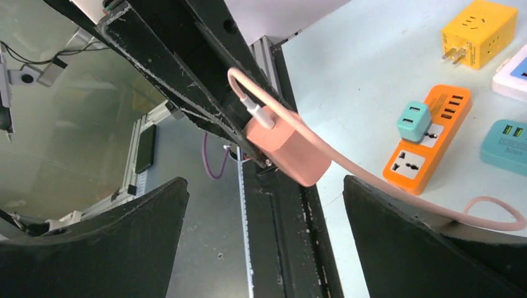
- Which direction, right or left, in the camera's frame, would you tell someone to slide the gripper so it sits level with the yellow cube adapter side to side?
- Right.
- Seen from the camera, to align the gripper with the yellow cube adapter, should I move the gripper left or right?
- Right.
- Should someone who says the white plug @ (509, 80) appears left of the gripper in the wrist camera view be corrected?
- Yes.
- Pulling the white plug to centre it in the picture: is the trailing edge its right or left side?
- Right.
